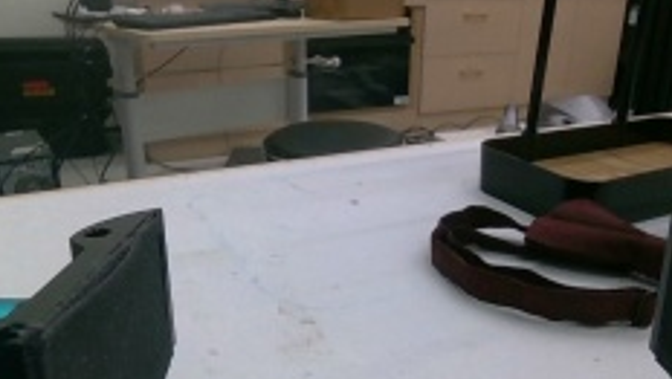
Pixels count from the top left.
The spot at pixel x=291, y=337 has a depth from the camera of 0.25 meters.
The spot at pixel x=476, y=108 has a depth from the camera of 3.19 meters.
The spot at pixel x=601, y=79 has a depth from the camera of 3.23 meters.
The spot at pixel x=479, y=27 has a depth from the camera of 3.04 meters.
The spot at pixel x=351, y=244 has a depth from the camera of 0.33 meters.
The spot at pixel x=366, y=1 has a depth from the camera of 1.68 meters.
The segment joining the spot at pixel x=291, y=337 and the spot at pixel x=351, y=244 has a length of 0.09 meters.
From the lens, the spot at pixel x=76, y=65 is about 2.54 meters away.
